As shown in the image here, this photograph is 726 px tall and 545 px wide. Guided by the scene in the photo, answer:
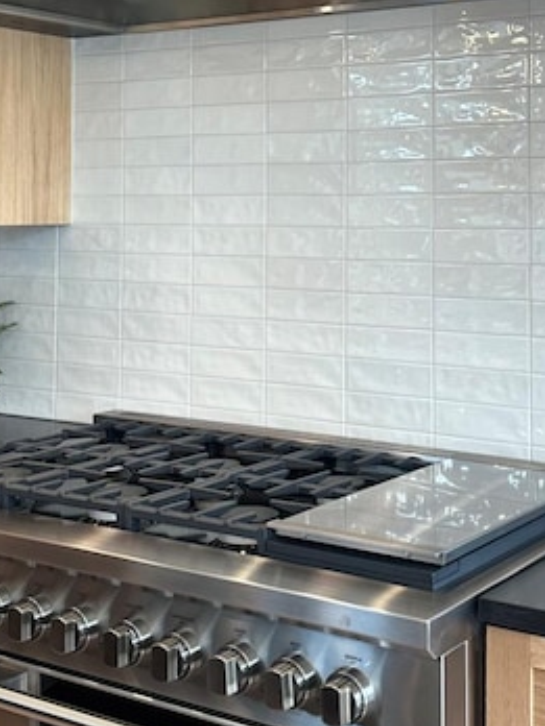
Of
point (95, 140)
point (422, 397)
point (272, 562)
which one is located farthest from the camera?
point (95, 140)

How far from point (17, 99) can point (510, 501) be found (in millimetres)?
1409

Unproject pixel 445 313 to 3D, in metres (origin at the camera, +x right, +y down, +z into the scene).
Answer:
(0.32, -0.09, 2.27)

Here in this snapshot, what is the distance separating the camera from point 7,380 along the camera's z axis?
299 centimetres

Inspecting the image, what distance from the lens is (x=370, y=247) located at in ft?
7.71

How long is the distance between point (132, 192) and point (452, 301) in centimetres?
82

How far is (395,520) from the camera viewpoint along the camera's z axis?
1804mm

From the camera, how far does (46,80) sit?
8.91 feet

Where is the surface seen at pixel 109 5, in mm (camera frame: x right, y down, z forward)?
(-330, -719, 2452)

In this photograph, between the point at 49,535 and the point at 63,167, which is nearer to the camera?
the point at 49,535

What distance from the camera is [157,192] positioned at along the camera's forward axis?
267 cm

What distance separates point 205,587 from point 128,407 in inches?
41.9

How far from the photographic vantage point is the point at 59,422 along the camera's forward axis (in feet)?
9.46

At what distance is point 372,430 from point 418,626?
87cm

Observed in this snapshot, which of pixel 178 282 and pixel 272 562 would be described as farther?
pixel 178 282

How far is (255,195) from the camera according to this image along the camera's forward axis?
2506mm

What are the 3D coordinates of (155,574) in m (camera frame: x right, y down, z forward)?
(-0.16, 0.29, 1.81)

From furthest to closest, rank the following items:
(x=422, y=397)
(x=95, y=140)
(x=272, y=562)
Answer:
1. (x=95, y=140)
2. (x=422, y=397)
3. (x=272, y=562)

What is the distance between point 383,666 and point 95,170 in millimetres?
1506

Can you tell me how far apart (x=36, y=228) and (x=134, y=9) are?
0.63 metres

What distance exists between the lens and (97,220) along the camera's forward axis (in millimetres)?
2786

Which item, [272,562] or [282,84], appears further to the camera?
[282,84]

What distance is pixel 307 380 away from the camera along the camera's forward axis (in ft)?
8.14
